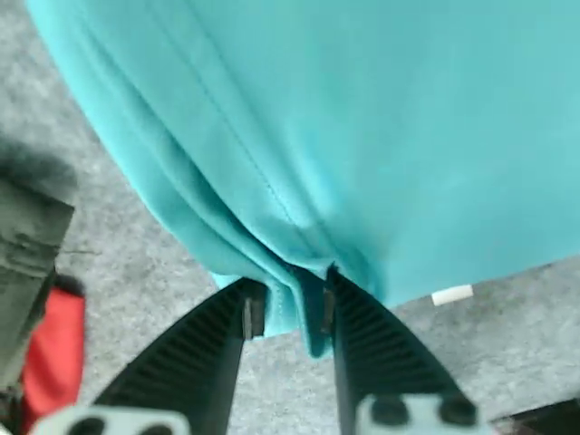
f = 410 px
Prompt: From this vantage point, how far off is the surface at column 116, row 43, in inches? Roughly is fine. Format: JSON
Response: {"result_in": 4}

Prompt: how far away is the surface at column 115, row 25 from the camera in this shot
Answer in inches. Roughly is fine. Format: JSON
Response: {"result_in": 4}

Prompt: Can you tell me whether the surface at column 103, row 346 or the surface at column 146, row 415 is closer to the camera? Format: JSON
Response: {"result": "surface at column 146, row 415"}

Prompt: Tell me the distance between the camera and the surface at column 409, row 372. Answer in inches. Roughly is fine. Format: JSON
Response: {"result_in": 3}

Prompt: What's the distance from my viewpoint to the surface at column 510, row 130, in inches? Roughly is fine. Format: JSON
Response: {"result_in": 5}

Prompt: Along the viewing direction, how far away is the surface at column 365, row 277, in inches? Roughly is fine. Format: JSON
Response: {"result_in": 5}

